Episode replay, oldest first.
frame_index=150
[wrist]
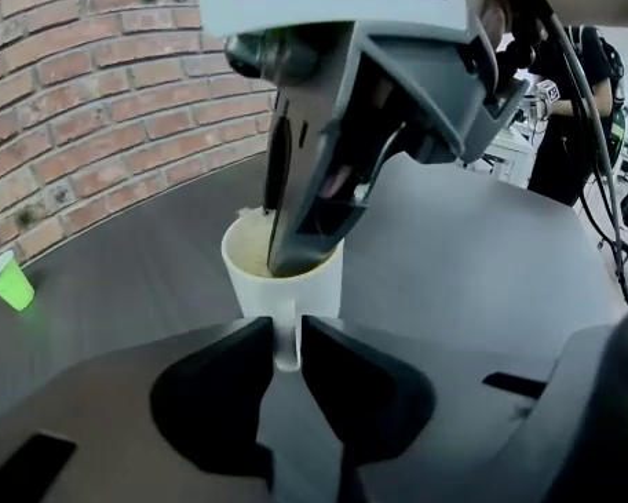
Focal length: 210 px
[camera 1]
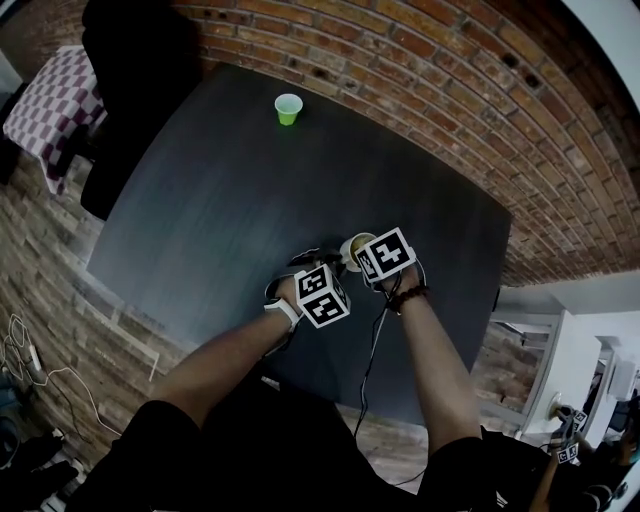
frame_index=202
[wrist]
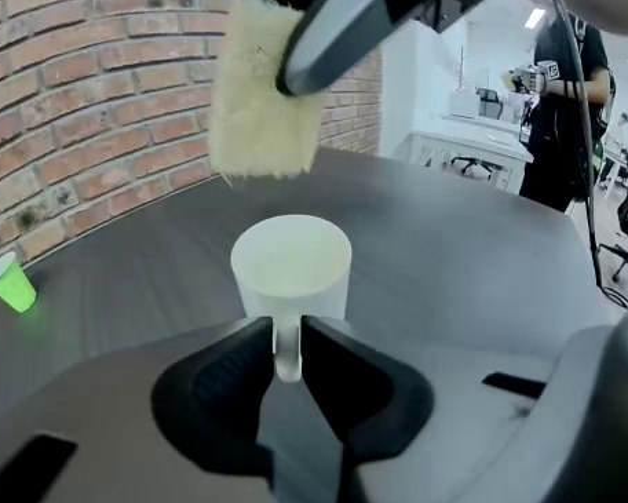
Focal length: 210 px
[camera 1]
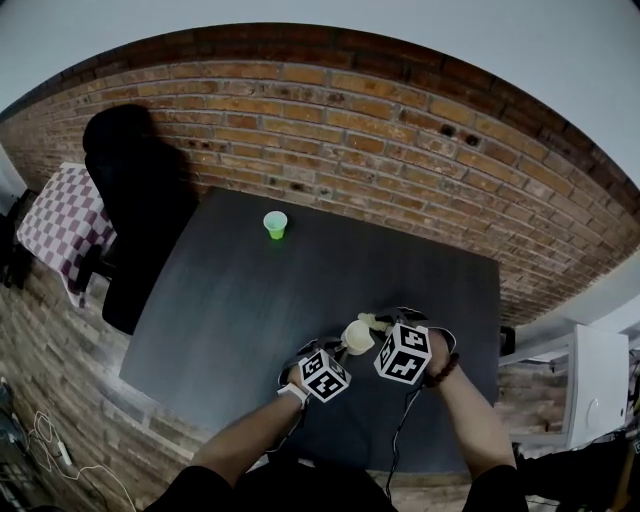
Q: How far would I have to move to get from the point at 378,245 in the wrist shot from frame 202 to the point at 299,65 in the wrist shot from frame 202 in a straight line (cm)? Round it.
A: 26
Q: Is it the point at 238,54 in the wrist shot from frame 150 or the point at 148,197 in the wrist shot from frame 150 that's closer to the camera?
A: point at 238,54 in the wrist shot from frame 150
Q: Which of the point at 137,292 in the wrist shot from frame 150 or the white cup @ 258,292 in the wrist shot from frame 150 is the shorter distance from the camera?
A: white cup @ 258,292 in the wrist shot from frame 150
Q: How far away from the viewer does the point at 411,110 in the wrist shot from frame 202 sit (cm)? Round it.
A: 100
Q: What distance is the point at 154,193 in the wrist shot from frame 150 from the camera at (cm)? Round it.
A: 40
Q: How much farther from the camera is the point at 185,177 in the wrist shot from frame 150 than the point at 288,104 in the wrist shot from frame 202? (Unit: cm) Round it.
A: 35
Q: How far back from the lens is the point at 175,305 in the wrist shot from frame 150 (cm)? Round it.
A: 20
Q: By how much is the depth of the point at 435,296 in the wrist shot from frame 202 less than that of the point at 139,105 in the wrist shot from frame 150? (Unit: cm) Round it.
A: 5
